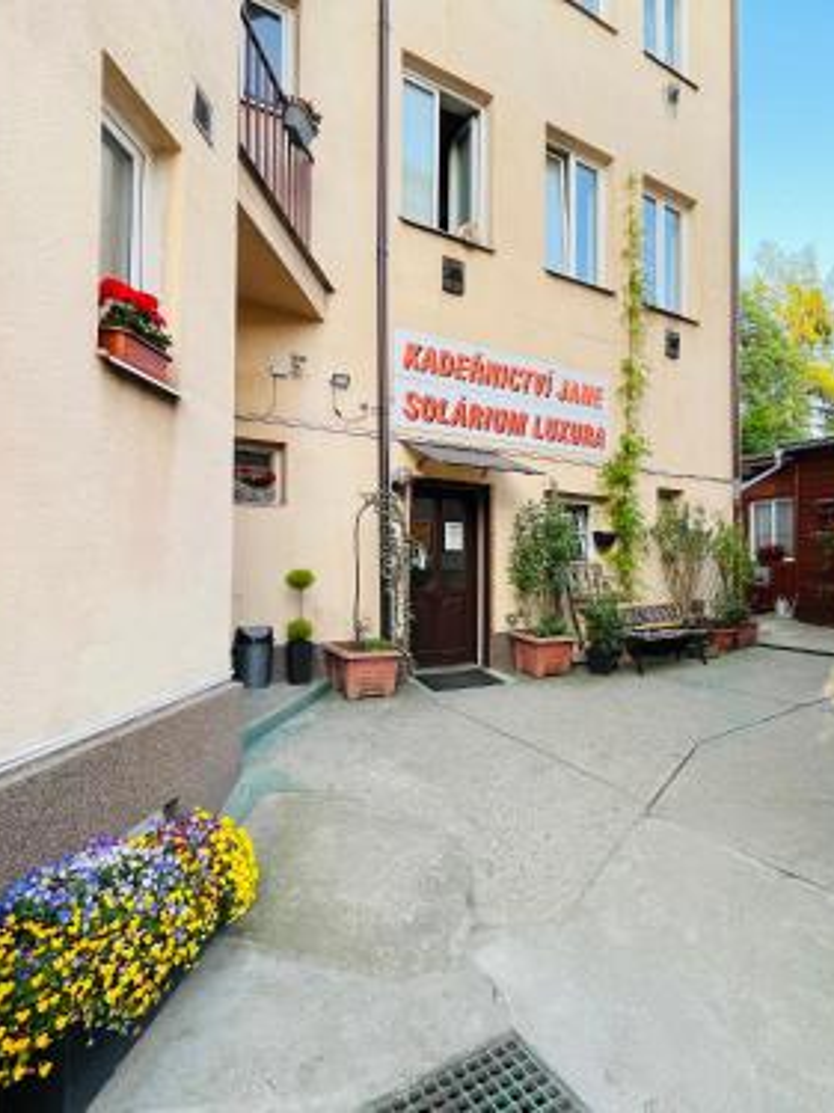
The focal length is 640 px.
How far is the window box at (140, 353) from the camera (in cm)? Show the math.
Opposite edges: (98, 335), (173, 375)
True size: about 39.9 cm
Size in the image = sqrt((173 - 98)^2 + (375 - 335)^2) = 85 px
Depth = focal length * true size / size in the image = 640 * 39.9 / 85 = 300.4 cm
